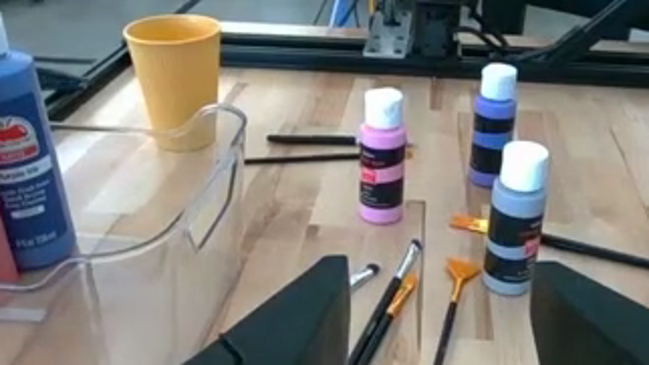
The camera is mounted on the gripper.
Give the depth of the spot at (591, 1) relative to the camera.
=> ~85.3 cm.
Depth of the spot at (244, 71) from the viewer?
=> ~72.5 cm.
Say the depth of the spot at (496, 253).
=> ~40.5 cm.
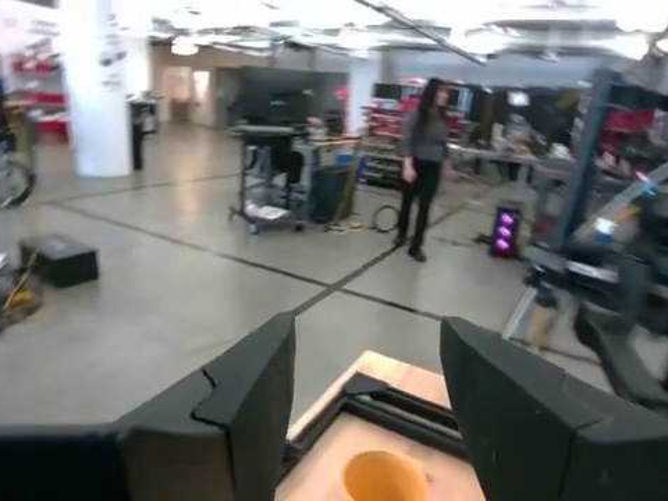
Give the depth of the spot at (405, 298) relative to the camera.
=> ~321.1 cm.
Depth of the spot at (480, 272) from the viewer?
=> ~389.7 cm.
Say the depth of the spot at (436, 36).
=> ~543.5 cm.
